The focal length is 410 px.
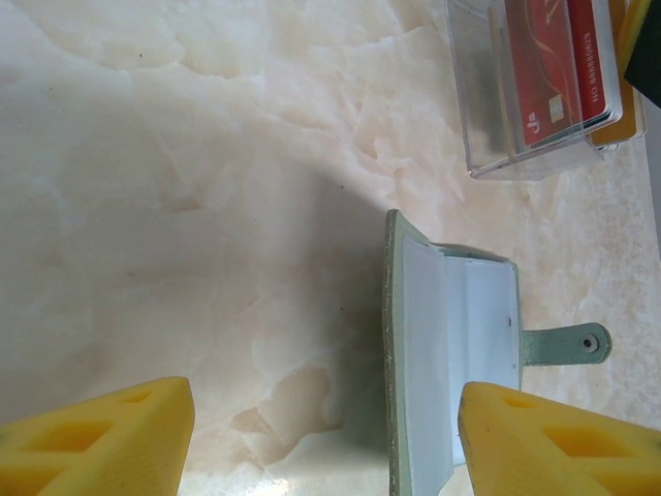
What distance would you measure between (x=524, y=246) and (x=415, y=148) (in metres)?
0.119

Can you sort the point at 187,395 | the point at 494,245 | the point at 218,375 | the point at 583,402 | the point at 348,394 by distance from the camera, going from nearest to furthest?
the point at 187,395, the point at 218,375, the point at 348,394, the point at 494,245, the point at 583,402

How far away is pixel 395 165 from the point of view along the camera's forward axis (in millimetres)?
186

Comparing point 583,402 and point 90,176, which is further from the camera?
point 583,402

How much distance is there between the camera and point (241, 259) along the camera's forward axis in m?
0.131

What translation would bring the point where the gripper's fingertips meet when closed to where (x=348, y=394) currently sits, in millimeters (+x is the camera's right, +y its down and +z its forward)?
(9, 20, 61)

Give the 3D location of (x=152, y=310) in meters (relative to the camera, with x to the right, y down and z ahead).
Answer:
(-0.047, 0.016, 0.112)

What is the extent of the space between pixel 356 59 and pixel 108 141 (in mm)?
112

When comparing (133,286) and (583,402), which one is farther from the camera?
(583,402)

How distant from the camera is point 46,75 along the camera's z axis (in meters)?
0.100

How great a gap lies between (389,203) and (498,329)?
0.093m

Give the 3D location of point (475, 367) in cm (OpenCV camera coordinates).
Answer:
(7.3, 5.5, 19.4)

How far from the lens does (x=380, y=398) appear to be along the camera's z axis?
166 mm

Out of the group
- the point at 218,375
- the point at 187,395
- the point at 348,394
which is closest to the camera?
the point at 187,395

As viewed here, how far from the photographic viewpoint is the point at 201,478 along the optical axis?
116mm

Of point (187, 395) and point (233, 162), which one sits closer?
point (187, 395)

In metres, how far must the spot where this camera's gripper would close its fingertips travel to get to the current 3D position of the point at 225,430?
0.046

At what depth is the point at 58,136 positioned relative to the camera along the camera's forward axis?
101mm

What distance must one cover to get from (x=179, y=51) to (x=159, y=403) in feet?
0.336

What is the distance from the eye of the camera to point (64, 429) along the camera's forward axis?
7.0 centimetres

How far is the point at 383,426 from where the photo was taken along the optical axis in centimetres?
16.6

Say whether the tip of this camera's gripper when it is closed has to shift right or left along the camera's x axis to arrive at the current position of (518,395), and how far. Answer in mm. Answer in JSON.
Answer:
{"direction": "right", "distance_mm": 39}

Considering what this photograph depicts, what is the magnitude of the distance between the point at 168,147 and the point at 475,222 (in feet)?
0.560

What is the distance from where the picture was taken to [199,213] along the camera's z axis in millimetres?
123

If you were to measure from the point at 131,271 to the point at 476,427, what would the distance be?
0.305ft

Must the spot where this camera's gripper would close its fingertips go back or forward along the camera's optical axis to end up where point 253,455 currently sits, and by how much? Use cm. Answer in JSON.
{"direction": "forward", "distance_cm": 3.3}

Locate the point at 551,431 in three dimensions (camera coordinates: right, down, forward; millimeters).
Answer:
(39, 31, 70)
